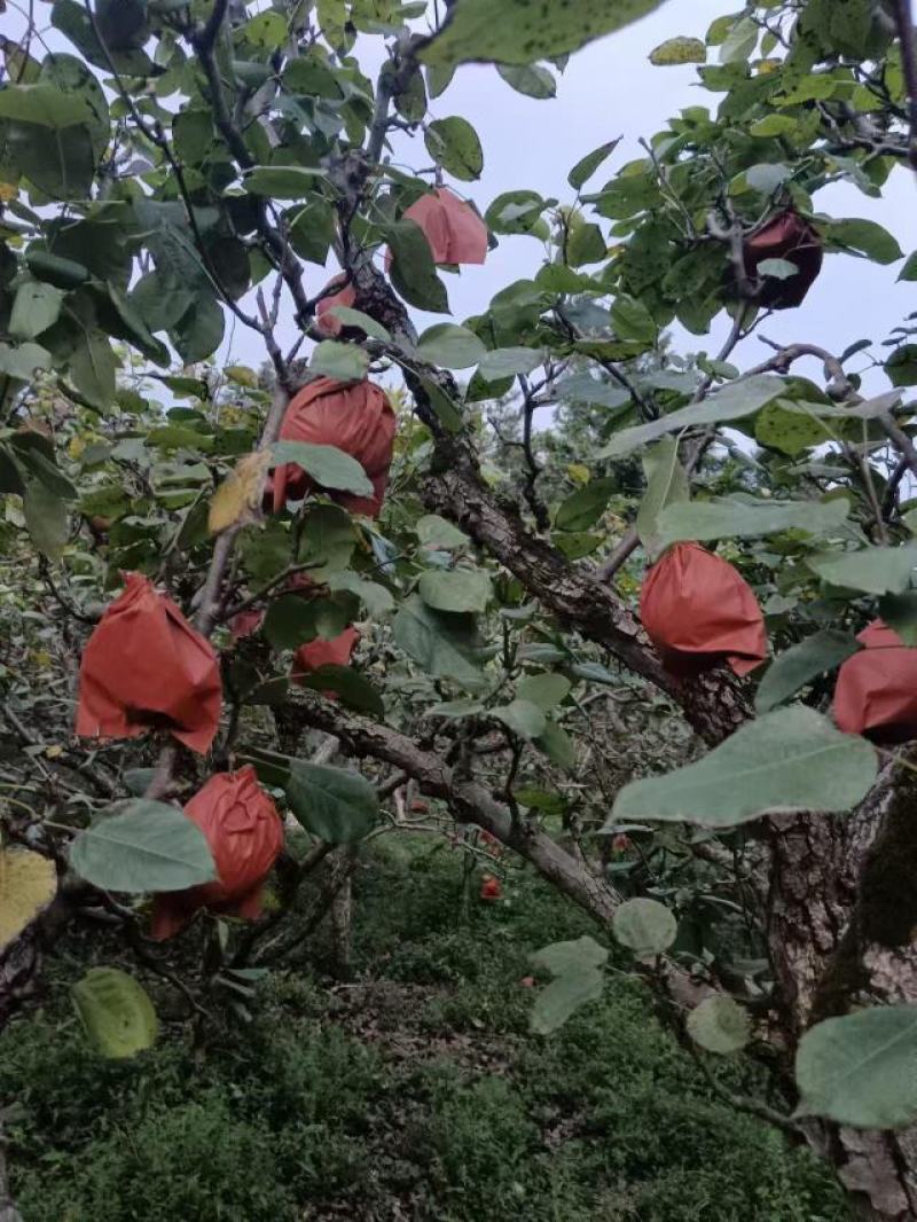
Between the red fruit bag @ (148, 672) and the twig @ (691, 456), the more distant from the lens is the twig.
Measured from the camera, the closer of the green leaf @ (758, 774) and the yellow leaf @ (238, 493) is the green leaf.
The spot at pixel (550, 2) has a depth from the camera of 51 cm.
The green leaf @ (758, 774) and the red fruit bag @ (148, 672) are 54 cm apart.
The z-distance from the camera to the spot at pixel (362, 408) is 130 cm.
